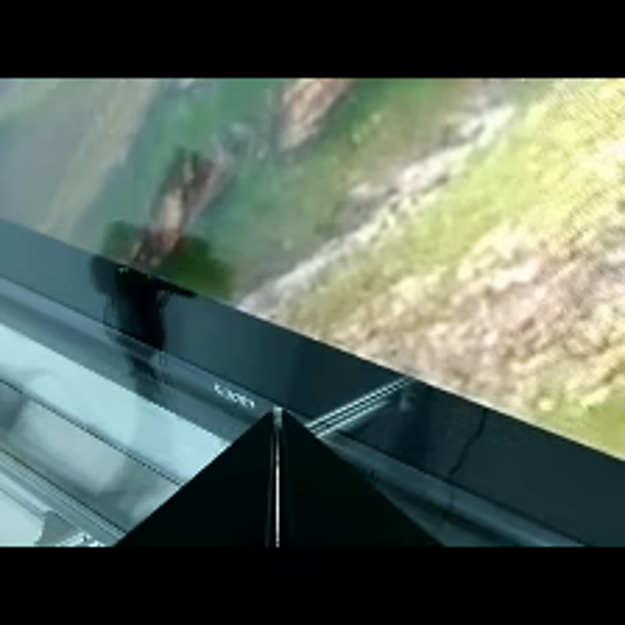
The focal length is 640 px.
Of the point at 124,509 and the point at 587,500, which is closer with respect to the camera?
the point at 587,500

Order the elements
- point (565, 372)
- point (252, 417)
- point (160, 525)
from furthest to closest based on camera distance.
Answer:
point (252, 417) > point (565, 372) > point (160, 525)

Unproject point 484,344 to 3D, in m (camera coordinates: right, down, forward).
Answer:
(0.100, -0.001, 0.301)

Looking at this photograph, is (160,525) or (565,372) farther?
(565,372)

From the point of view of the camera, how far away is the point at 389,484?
34.2 cm

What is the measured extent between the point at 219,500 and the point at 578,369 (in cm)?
20.5

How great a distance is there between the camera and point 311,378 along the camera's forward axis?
14.29 inches

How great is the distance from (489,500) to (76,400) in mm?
303

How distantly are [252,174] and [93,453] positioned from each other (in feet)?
0.78

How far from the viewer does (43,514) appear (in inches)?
18.90

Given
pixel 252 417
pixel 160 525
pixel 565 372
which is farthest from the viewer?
pixel 252 417

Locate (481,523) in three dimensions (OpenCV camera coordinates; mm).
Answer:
(102, 86, 313)

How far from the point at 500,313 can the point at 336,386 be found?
0.324ft

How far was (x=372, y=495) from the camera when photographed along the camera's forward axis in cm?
14.2

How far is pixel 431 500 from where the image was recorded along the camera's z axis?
32.9cm

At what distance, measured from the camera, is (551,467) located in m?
0.29

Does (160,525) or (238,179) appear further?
(238,179)

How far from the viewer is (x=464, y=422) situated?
31.4 centimetres

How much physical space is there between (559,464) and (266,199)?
20.3cm

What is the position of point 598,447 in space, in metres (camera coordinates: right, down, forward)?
(0.142, 0.044, 0.279)

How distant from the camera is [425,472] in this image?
0.33 m

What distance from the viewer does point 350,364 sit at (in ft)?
1.14

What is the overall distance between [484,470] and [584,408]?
5.6 centimetres
